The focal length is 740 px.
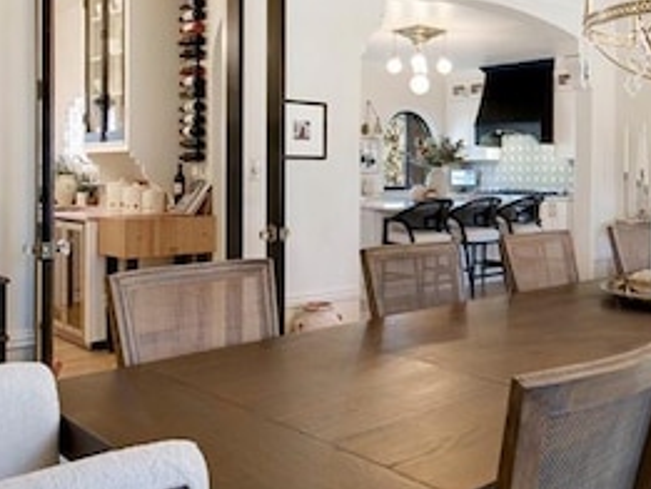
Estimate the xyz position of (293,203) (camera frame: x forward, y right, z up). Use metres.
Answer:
(4.07, -0.15, 0.23)

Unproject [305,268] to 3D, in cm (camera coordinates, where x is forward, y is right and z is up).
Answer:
(414, -8, -12)

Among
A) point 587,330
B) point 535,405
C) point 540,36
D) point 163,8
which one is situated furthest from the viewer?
point 540,36

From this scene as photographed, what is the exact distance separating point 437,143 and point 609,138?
15.7 feet

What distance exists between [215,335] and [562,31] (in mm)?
4371

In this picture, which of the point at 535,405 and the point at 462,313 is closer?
the point at 535,405

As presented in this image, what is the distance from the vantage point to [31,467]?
1412 millimetres

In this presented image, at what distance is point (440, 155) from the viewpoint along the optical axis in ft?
31.7

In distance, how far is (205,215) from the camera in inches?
182

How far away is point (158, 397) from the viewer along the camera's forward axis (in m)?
1.65

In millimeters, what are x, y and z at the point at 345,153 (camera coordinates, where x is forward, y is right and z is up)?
(4245, 137, 530)

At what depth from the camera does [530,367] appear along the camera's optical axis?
1.77 metres

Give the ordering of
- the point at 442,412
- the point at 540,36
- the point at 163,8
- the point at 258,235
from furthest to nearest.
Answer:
the point at 540,36
the point at 163,8
the point at 258,235
the point at 442,412

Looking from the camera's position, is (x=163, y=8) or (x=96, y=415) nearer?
(x=96, y=415)

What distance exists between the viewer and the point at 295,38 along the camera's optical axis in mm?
4020

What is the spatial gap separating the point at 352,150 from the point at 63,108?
3322 millimetres

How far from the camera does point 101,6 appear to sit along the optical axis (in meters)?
5.52

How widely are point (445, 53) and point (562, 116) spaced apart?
1.73m

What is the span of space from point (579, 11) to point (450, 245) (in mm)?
3663

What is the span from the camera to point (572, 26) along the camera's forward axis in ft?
18.0

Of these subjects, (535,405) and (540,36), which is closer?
(535,405)

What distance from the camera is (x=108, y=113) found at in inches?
215

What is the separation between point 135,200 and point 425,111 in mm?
6795
